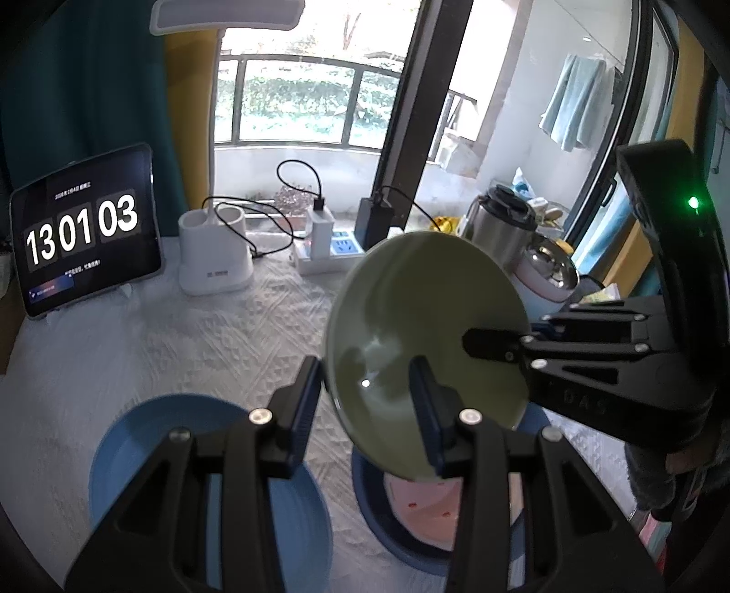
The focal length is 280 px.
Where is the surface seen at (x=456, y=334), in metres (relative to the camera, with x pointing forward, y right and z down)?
(0.169, 0.059, 0.026)

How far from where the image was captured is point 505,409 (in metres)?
0.128

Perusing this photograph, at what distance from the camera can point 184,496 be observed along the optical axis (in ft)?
0.149

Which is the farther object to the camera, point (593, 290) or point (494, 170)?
point (494, 170)

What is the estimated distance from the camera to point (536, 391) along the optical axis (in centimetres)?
8.7

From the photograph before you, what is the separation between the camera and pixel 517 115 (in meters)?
1.717

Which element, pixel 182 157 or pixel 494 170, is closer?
pixel 182 157

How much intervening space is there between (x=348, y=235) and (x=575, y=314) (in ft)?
1.117

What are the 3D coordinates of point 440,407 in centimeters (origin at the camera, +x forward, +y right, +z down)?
(8.5, 2.6, 3.8)

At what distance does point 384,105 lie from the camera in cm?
163.6

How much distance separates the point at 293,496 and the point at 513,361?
16.9 cm

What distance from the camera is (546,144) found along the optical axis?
1.806 metres

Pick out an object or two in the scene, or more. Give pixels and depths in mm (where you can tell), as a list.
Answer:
- tablet (87, 233)
- lighter blue plate (137, 438)
- dark blue plate (393, 538)
- bench (137, 329): 241 mm

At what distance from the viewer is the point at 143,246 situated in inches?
10.74

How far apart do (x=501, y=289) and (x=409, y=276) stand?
2.17 inches

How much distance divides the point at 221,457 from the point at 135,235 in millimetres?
340

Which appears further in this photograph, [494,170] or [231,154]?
[494,170]

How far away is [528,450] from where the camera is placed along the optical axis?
0.208 feet
